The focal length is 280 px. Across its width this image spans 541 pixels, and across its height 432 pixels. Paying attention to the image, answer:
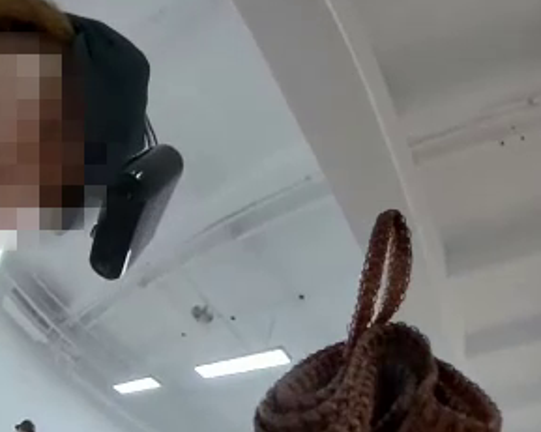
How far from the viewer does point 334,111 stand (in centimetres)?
82.0

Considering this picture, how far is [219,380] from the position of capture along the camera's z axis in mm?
4829

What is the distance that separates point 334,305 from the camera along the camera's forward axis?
327.7 centimetres

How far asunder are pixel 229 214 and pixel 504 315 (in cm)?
347.3

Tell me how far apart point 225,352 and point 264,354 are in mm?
2027

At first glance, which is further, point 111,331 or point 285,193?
point 111,331

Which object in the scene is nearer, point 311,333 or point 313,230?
point 313,230

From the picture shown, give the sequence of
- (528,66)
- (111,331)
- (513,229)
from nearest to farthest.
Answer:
(528,66), (513,229), (111,331)

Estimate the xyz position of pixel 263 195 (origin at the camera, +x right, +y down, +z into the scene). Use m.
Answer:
(-0.070, -0.188, 2.733)

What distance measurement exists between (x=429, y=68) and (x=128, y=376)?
7237 millimetres

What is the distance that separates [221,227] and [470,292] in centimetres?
288.3

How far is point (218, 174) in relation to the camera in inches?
110.22

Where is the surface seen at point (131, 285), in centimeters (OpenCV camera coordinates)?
(-196.2, 85.7, 392.2)

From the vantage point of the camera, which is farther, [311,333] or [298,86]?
[311,333]

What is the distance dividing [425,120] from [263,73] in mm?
1283

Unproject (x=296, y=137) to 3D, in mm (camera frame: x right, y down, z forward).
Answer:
(198, -649, 2430)

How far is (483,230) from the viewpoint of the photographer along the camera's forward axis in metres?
2.250

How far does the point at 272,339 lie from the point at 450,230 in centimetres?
283.6

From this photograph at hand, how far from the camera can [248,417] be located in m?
5.256

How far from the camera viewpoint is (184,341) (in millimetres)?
4503

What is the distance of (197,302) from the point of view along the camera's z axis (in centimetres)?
394.0

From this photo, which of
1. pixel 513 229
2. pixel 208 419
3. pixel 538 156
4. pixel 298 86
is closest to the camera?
pixel 298 86

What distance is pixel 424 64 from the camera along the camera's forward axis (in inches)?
71.93
